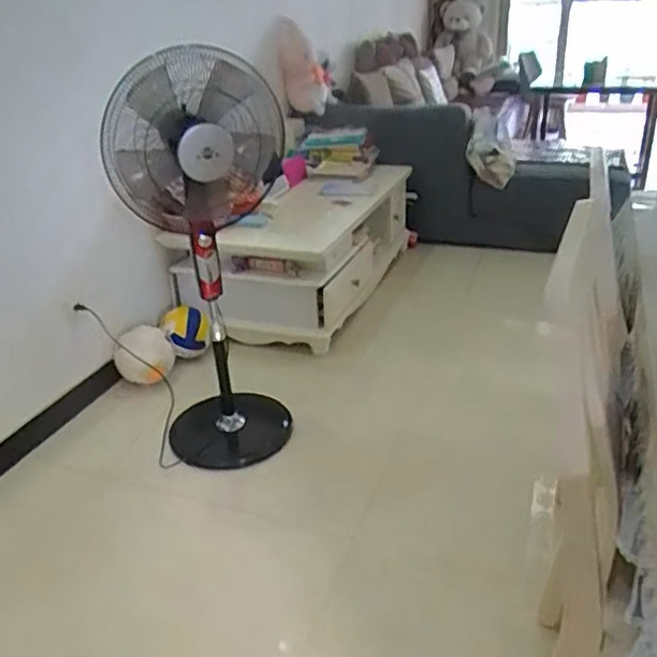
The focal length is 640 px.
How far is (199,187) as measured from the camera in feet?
5.265

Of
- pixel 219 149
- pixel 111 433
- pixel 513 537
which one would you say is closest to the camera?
pixel 219 149

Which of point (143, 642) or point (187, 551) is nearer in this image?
point (143, 642)

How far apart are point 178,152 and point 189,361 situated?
3.949ft

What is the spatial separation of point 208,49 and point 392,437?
1.320 meters

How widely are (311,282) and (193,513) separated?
3.194ft

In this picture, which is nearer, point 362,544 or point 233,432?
point 362,544

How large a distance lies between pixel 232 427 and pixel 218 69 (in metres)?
1.047

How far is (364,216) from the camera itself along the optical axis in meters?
2.663

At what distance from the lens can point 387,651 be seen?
142.4 cm

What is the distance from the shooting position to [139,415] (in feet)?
6.830

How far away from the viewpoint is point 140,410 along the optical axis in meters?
2.106

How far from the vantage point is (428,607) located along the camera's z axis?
152.6cm

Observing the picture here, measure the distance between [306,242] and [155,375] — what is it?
74.8 centimetres

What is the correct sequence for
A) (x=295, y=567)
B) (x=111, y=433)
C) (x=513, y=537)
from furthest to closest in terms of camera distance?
(x=111, y=433)
(x=513, y=537)
(x=295, y=567)

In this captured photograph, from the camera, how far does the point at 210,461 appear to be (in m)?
1.933

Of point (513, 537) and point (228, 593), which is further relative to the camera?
point (513, 537)

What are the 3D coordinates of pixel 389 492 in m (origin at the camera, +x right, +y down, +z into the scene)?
(0.183, 0.493, 1.918)

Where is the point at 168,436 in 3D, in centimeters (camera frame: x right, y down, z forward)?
(-50.8, 34.2, 201.7)

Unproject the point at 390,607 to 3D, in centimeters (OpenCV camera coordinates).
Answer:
(14.8, 66.7, 152.5)

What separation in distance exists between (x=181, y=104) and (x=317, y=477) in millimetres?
1112

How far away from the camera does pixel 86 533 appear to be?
1674 millimetres

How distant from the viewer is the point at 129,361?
224.2cm
